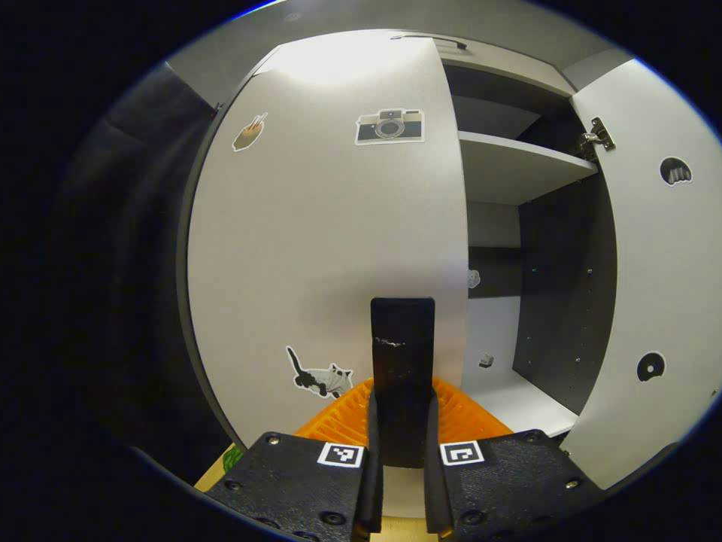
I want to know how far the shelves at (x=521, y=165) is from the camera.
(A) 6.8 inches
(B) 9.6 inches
B
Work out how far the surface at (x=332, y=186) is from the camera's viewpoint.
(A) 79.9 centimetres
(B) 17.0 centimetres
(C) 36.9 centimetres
B
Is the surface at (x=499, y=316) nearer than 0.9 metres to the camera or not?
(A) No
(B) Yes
B
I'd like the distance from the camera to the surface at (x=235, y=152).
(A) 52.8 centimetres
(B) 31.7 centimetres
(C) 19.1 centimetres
C
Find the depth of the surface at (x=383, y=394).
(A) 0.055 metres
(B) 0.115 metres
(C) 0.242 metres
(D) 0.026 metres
B
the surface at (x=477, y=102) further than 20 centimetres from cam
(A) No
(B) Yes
B
